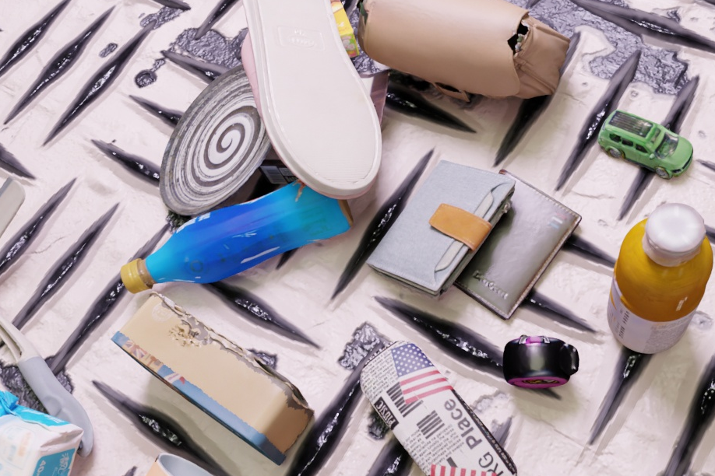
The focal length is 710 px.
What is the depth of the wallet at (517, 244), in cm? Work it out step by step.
Edges: (544, 193), (474, 299)
Physical size ~ 11.9 cm
Size in the image = sqrt((544 - 474)**2 + (299 - 193)**2) = 127 px
Depth = focal length * physical size / size in the image = 710 * 11.9 / 127 = 66.5 cm
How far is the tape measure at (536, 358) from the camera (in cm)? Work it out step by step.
Edges: (502, 362), (579, 362)
Physical size ~ 6.4 cm
Size in the image = 579 - 502 = 77 px
Depth = focal length * physical size / size in the image = 710 * 6.4 / 77 = 59.0 cm
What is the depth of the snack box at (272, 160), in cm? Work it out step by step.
Edges: (262, 174), (389, 79)
Physical size ~ 16.2 cm
Size in the image = sqrt((389 - 262)**2 + (174 - 79)**2) = 159 px
Depth = focal length * physical size / size in the image = 710 * 16.2 / 159 = 72.3 cm
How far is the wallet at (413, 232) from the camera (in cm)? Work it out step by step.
Edges: (482, 169), (403, 283)
Physical size ~ 12.7 cm
Size in the image = sqrt((482 - 403)**2 + (283 - 169)**2) = 139 px
Depth = focal length * physical size / size in the image = 710 * 12.7 / 139 = 64.9 cm
